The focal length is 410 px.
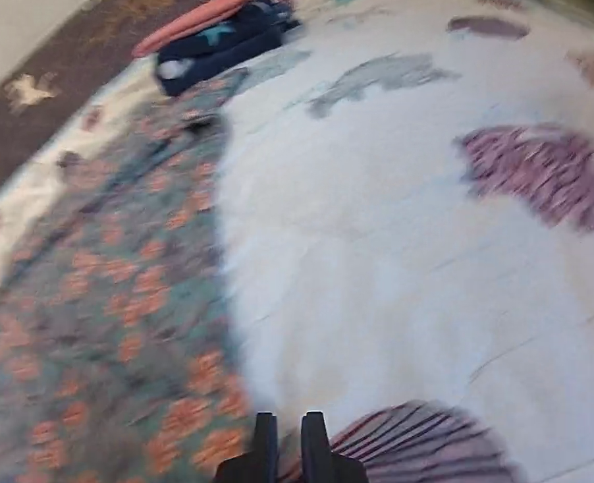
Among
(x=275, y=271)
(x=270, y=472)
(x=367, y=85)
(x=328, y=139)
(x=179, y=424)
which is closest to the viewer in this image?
(x=270, y=472)

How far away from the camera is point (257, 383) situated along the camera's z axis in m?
0.155

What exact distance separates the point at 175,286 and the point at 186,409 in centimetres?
7.6

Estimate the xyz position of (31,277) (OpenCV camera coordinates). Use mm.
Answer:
(-294, 27, 383)

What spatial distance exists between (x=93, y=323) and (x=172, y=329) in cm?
8.0

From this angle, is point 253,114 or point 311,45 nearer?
point 253,114

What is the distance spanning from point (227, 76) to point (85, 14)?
1113 millimetres

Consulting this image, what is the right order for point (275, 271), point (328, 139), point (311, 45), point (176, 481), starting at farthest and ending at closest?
point (311, 45) → point (328, 139) → point (275, 271) → point (176, 481)

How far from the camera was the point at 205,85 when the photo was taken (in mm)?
469

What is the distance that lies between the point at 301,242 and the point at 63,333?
0.599ft

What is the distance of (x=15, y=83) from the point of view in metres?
1.171

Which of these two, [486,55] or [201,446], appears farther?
[486,55]

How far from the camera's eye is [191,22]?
0.506m

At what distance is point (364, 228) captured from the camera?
0.187 m

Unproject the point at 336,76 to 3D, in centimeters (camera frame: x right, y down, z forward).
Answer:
(3.5, -14.8, 34.1)

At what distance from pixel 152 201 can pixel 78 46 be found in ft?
3.949

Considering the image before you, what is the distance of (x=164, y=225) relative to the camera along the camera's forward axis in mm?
270

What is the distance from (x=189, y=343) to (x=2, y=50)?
1.694m

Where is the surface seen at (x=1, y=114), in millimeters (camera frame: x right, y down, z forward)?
(-1069, -534, 1172)

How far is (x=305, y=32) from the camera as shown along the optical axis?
54.5 cm

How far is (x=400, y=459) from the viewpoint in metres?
0.112

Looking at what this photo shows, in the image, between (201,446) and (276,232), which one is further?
(276,232)

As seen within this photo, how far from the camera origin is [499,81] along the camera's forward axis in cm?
27.5
